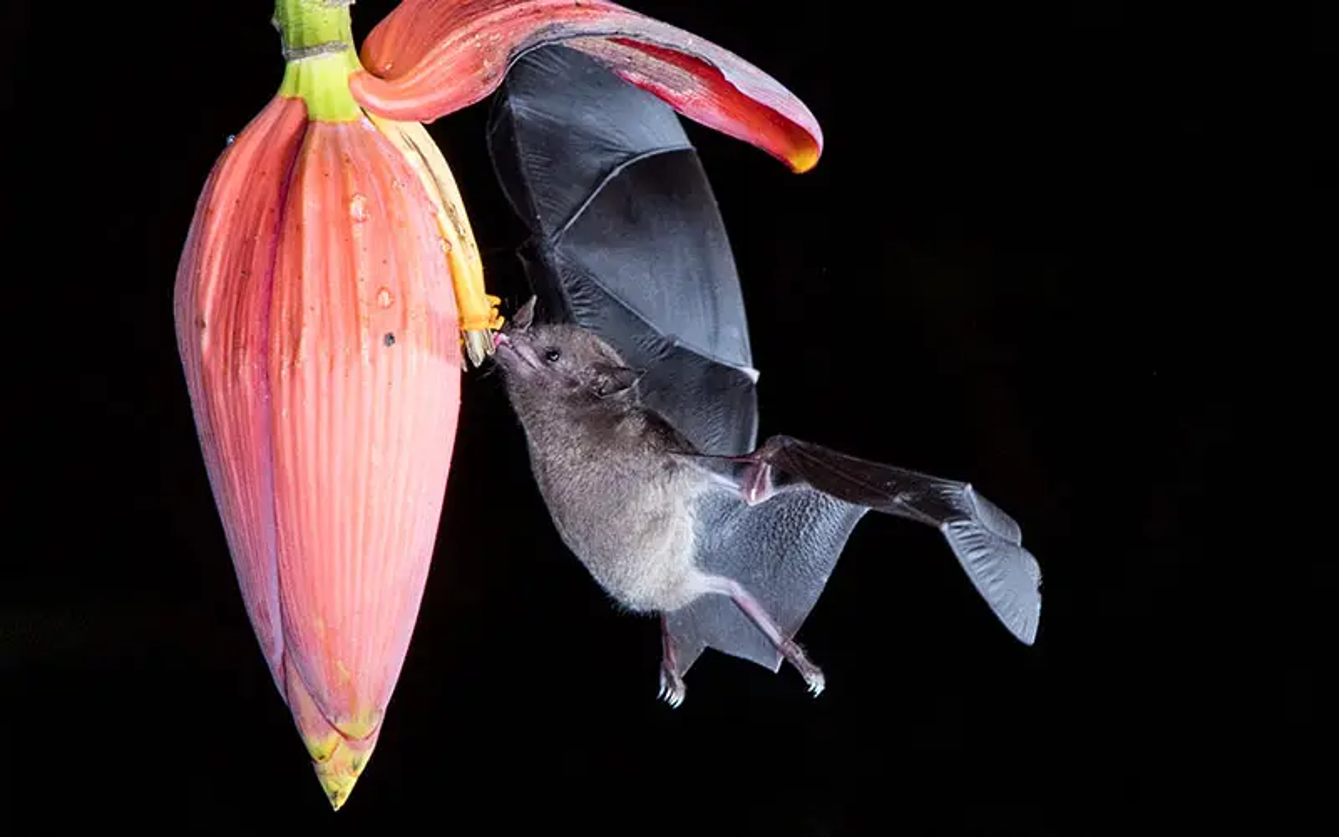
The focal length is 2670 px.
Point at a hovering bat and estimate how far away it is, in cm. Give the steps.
Position in the image: (655, 313)
Edges: (549, 47), (780, 660)
Apparent size = sqrt((780 - 549)^2 + (660 - 47)^2) = 655 px
Physical size ≈ 13.8 cm
Distance from the camera = focal length * physical size / apparent size = 2670 * 13.8 / 655 = 56.3 cm
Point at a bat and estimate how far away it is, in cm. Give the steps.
Position in the image: (720, 509)
Edges: (509, 399), (1036, 625)
Apparent size = sqrt((1036 - 509)^2 + (625 - 399)^2) = 573 px
Physical size ≈ 11.8 cm
Distance from the camera = focal length * physical size / apparent size = 2670 * 11.8 / 573 = 55.0 cm
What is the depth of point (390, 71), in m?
0.480
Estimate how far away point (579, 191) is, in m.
0.551
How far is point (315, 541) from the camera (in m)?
0.473
